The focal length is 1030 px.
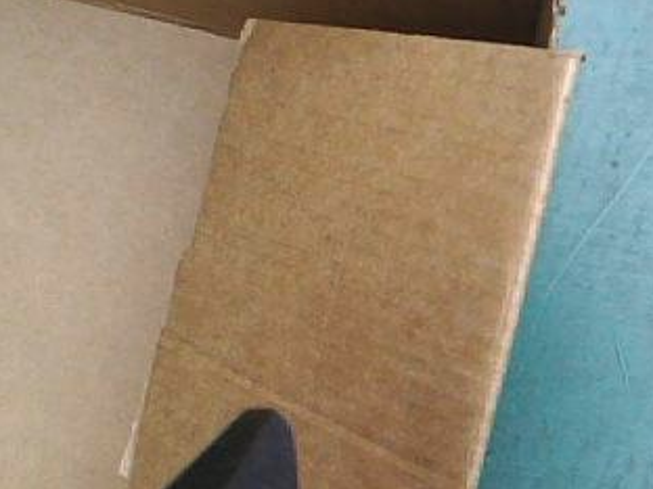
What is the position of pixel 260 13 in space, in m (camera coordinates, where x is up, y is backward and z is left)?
(0.060, -0.272, 0.017)

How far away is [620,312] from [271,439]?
201mm

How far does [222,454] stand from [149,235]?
206 mm

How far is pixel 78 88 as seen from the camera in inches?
12.32

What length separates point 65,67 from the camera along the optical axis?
1.028ft

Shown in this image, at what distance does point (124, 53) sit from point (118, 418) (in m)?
0.106

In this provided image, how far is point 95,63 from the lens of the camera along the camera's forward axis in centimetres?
31.2

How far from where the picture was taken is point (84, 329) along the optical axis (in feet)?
1.018

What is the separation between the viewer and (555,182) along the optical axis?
294mm

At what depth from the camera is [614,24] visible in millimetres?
292

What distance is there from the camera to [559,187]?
29.4 cm

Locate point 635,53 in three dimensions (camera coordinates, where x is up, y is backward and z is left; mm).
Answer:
(56, -291, -89)

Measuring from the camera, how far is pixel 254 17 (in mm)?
274

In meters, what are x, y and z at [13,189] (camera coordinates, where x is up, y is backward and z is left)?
(0.016, -0.314, 0.089)

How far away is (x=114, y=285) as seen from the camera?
310mm

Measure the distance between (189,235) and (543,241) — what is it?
0.103 metres

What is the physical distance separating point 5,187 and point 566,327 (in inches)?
6.58
